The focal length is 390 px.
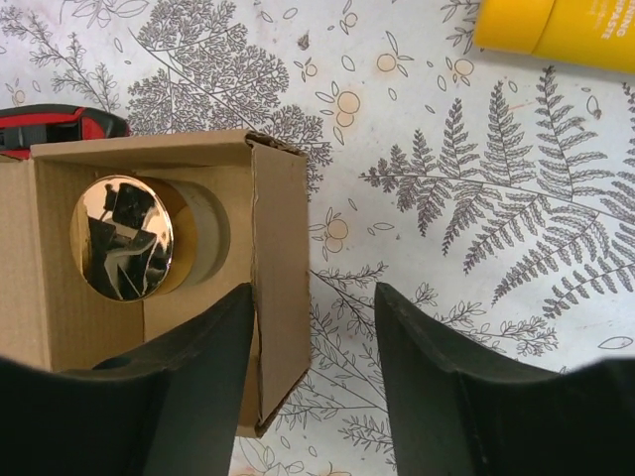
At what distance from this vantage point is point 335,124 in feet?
0.607

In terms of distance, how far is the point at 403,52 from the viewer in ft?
0.571

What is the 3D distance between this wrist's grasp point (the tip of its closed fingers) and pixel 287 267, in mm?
20

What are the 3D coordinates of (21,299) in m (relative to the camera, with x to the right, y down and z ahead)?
(-0.126, 0.024, 0.163)

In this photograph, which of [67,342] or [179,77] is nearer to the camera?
[67,342]

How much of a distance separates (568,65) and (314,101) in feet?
0.355

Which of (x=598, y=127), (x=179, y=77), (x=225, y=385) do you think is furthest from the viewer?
(x=179, y=77)

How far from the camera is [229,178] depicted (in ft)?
0.644

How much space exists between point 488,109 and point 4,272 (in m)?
0.219

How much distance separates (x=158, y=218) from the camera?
0.154m

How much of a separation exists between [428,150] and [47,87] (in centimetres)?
22.2

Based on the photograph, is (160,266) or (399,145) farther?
(399,145)

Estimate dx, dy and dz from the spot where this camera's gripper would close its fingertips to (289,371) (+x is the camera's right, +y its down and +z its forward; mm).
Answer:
(-11, 36, 18)

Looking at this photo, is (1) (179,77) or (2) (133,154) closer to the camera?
(2) (133,154)

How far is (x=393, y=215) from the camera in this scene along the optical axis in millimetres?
182

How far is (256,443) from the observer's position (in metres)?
0.212

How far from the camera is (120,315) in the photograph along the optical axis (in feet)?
0.661

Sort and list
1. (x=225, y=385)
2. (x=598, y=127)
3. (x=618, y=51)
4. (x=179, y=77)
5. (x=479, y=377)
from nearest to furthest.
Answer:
(x=479, y=377) < (x=225, y=385) < (x=618, y=51) < (x=598, y=127) < (x=179, y=77)

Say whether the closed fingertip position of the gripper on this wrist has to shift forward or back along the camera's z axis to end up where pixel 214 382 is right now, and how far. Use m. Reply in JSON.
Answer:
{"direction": "back", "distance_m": 0.062}

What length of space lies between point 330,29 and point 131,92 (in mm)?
114

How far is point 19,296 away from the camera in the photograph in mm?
163

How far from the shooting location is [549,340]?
16.9cm

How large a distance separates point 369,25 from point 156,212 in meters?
0.126

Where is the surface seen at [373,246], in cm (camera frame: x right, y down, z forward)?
(2.6, 0.2, 18.5)

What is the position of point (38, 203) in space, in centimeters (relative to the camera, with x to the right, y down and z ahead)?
(-11.6, -1.6, 16.0)

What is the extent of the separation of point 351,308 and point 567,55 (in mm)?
136

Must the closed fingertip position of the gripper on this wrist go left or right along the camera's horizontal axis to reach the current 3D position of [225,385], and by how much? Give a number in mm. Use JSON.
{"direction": "left", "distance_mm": 22}
